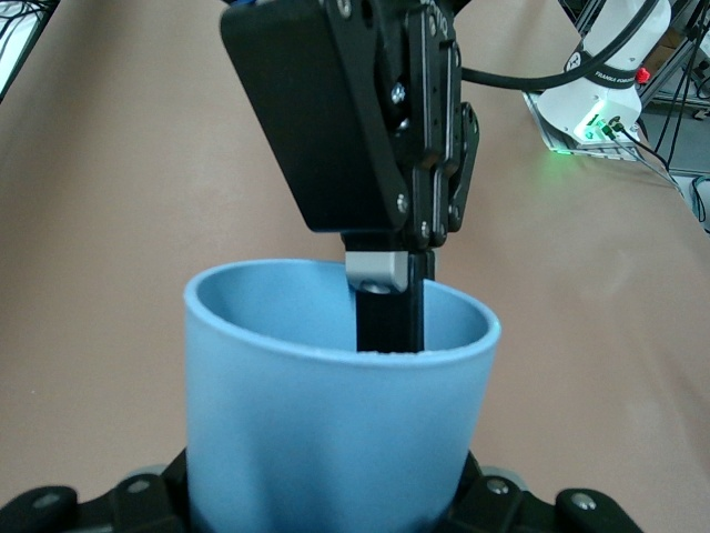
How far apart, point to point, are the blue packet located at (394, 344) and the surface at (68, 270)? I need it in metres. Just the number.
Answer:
Not in view
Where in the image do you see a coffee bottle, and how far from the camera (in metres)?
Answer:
Not found
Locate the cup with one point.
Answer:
(333, 433)
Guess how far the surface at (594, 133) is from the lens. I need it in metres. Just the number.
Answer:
0.859
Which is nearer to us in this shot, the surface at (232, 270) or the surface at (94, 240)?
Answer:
surface at (232, 270)
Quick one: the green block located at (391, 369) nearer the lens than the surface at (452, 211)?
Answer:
Green block not found
